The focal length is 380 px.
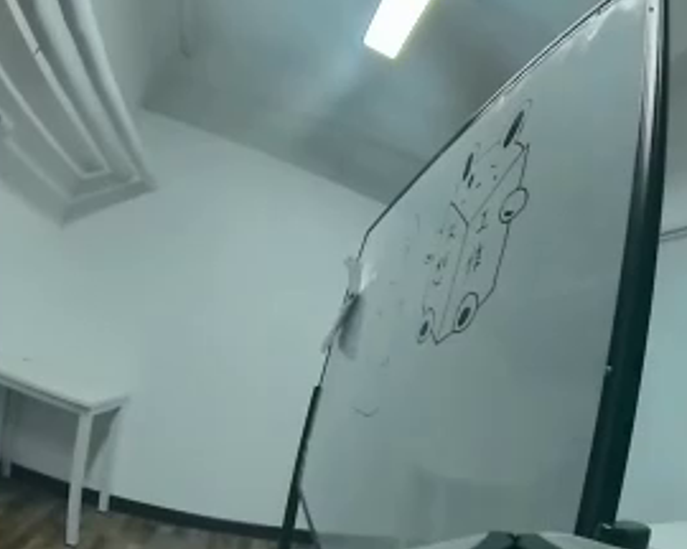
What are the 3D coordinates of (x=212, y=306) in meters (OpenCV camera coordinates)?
(-0.856, 0.189, 2.672)

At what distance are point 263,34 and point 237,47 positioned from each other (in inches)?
11.81

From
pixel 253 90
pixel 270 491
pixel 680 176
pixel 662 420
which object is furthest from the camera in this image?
pixel 253 90

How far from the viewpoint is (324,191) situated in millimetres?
2976

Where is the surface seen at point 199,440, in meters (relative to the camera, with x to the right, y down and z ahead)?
(-0.980, 1.012, 2.475)

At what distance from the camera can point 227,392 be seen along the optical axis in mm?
2570

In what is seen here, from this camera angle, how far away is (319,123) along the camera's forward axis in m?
3.111

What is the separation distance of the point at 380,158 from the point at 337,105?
0.561 m

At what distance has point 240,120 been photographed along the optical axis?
2990 mm

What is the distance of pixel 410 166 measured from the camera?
10.399 ft

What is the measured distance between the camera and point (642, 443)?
1312mm

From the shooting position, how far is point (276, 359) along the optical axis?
8.724 feet

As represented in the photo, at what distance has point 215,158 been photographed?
288.9cm

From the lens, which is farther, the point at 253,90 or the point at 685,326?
the point at 253,90

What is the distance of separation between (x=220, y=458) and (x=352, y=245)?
169.9 centimetres

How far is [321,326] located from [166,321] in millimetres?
1005

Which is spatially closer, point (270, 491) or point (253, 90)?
point (270, 491)

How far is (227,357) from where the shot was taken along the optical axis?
2616 millimetres

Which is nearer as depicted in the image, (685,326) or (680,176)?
(685,326)

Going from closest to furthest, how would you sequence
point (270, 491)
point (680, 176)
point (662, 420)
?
point (662, 420) < point (680, 176) < point (270, 491)

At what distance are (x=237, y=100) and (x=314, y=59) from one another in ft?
2.065

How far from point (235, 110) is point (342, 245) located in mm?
1291

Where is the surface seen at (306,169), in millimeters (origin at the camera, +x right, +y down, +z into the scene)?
(-285, -766, 2993)
